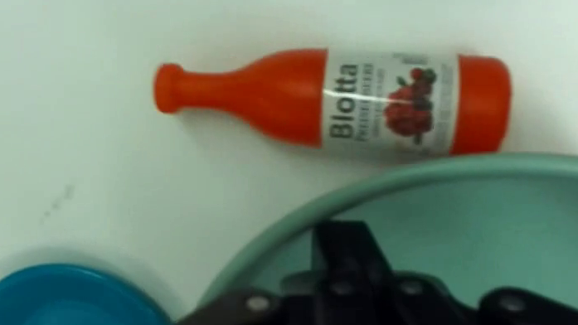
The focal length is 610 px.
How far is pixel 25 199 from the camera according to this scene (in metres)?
0.248

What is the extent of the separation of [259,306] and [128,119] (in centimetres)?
13.3

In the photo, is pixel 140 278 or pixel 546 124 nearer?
pixel 546 124

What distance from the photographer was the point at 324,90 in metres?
0.191

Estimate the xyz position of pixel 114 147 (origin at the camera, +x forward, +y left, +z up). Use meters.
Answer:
(0.235, 0.069, 0.006)

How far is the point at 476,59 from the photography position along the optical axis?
0.196 metres

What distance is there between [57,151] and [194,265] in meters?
0.073

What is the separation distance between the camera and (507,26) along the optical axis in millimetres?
206

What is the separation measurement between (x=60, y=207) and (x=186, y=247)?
56 mm

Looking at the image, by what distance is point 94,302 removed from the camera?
25.7 centimetres

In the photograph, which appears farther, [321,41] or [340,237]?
[321,41]

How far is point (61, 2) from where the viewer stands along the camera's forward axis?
21.8 cm

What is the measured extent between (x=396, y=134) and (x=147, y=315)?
13.4 centimetres

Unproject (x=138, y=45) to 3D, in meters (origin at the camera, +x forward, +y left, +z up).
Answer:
(0.220, 0.055, 0.043)

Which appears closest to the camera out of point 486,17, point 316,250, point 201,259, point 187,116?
point 316,250

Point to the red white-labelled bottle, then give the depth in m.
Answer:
[293,97], 0.193 m

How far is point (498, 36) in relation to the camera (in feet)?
0.681

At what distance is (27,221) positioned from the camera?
0.825ft
